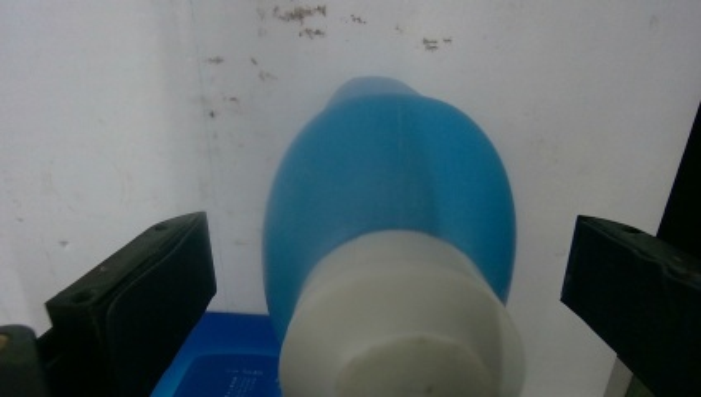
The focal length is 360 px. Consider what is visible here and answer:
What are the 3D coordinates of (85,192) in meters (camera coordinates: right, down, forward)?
(-0.181, -0.004, 0.243)

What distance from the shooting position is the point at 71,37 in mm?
211

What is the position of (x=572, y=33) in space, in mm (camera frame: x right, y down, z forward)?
(126, -94, 202)

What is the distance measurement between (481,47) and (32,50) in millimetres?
267

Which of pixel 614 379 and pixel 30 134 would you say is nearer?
pixel 30 134

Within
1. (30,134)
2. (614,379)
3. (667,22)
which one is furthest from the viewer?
(614,379)

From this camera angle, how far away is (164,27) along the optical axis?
207mm

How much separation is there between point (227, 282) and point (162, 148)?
0.103 m

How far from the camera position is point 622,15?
19.9 centimetres

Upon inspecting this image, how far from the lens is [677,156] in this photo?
0.731 feet

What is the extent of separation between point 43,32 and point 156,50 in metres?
0.066

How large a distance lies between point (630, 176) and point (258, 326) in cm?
26.7

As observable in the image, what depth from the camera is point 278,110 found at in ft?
0.723

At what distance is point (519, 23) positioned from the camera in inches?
7.91

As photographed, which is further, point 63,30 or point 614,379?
point 614,379

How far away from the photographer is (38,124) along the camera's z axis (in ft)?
0.749

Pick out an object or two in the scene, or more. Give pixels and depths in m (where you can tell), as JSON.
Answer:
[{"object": "bottle", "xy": [389, 205]}, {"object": "box", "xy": [224, 354], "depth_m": 0.226}]

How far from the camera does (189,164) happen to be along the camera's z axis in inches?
9.18
